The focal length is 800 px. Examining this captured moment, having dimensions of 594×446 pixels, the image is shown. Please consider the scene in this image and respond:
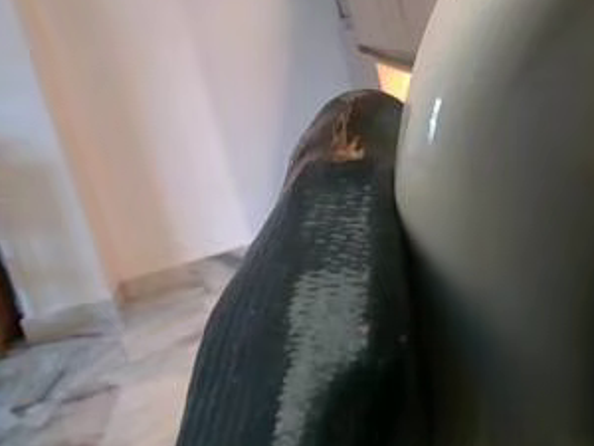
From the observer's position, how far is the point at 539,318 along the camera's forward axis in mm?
65

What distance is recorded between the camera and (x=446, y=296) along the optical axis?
66 mm

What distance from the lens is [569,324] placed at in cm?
6.5

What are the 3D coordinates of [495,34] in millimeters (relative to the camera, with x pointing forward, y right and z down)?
(56, 14, -14)

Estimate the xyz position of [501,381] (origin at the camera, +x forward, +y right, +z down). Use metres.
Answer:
(0.069, 0.018, 0.014)

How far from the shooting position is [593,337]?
0.067 m

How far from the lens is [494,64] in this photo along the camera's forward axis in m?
0.056

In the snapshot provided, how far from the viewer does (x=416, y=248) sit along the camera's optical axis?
65mm

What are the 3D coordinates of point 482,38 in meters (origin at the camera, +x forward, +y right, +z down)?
(0.056, 0.014, -0.014)

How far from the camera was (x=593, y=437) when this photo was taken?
73 mm

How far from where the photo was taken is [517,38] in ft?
0.181

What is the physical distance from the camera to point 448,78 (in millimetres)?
59
